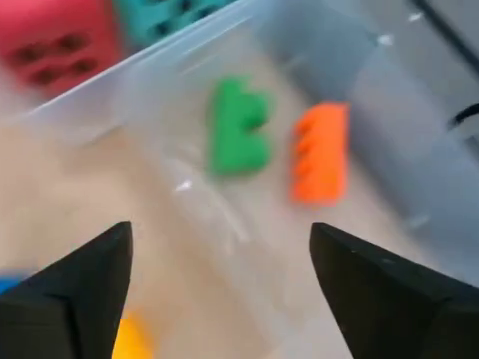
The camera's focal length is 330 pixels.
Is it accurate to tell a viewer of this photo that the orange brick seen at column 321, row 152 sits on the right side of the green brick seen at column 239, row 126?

Yes

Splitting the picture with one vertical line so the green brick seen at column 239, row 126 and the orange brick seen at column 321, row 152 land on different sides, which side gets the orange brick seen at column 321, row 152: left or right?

Right

